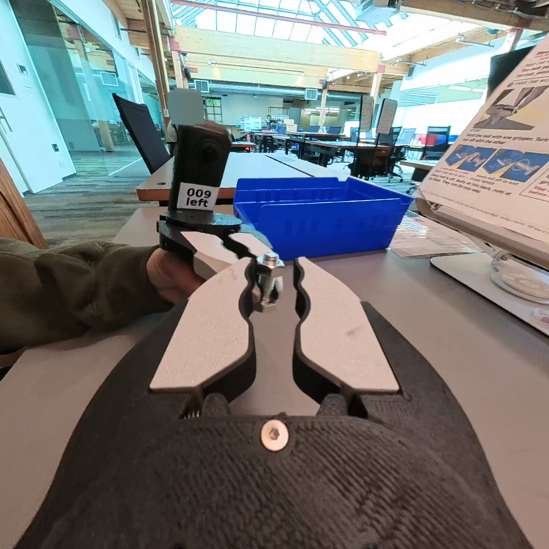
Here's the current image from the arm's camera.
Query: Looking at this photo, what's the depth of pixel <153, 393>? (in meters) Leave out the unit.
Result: 0.06
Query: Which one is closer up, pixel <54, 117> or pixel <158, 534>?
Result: pixel <158, 534>
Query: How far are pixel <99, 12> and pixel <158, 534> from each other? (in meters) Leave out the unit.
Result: 7.29
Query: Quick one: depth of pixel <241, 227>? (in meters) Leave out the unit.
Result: 0.24
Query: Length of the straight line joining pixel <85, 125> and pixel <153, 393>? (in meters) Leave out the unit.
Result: 6.13
